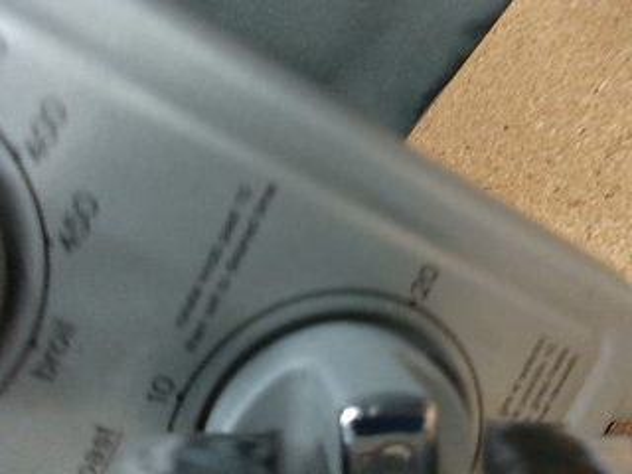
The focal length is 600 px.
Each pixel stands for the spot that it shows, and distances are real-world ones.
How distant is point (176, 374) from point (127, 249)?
1.6 cm

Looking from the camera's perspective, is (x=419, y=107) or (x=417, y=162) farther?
(x=419, y=107)

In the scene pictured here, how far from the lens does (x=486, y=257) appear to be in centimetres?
8.0

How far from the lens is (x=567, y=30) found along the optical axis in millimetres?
260

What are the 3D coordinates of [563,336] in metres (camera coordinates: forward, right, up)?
(0.086, 0.034, -0.014)

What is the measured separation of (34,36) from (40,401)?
40 mm

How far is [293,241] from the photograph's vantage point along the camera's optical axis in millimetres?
72

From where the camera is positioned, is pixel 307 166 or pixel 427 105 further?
pixel 427 105

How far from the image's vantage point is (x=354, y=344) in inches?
2.88

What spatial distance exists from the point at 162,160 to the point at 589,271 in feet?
0.20

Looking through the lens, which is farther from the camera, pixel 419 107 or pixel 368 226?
pixel 419 107

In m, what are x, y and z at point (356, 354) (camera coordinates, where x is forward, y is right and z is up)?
(0.071, 0.004, -0.014)

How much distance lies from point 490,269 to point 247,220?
0.109 feet

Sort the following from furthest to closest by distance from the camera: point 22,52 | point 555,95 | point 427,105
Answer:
point 427,105 > point 555,95 > point 22,52

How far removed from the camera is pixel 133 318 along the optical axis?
0.07 m

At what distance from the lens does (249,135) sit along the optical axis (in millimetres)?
68

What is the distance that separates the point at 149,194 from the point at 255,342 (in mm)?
22

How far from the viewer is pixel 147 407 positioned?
0.07 m

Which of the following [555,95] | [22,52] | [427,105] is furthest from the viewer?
[427,105]

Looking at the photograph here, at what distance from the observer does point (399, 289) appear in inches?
3.05

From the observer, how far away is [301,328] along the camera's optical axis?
0.08 m

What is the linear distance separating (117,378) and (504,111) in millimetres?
242

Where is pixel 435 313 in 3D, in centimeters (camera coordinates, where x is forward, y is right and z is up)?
(8.0, 1.4, -1.0)
